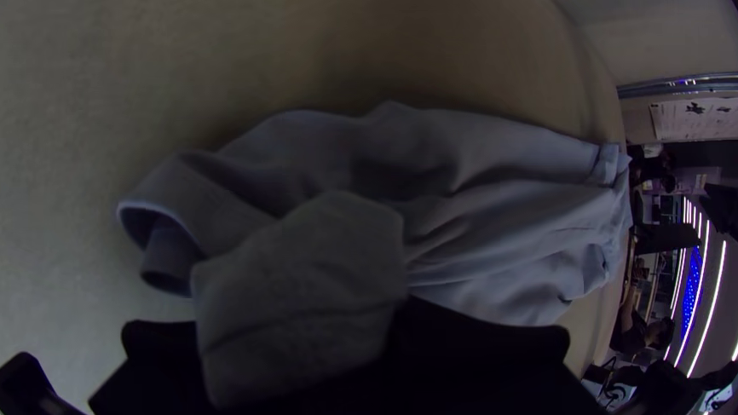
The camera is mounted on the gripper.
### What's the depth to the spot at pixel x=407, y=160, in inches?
Roughly 4.7 in from the viewpoint.

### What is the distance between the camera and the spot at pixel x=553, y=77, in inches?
It's 10.0 in away.

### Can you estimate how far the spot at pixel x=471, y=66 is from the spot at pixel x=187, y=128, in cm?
I get 16.9 cm.

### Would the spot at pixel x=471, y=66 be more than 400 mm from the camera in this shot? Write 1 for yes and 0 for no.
0

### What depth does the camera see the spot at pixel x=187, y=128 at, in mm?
It's 91 mm away.

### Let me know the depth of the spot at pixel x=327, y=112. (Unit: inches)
Roughly 4.4 in from the viewpoint.

